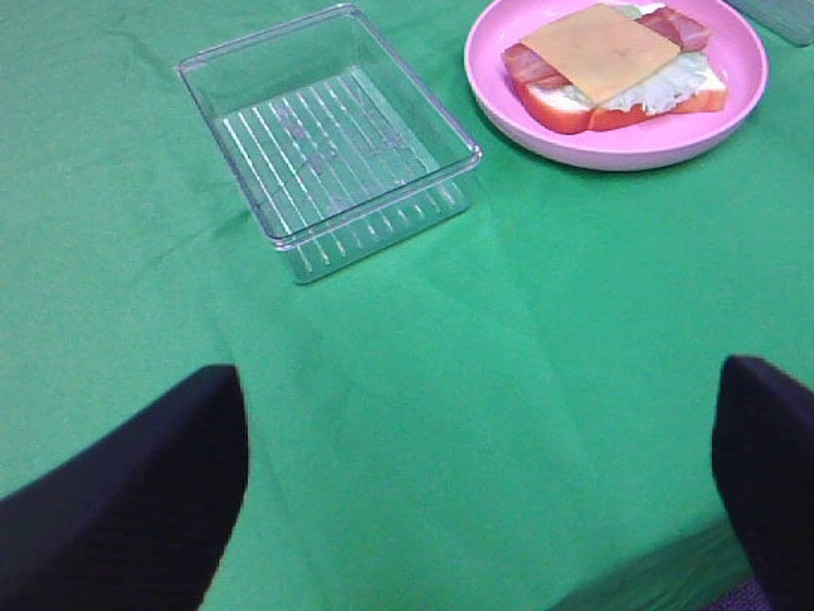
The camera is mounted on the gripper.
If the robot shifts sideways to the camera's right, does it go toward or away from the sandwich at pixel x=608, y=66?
toward

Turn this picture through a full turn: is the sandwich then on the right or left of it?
right

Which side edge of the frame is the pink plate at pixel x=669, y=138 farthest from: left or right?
left

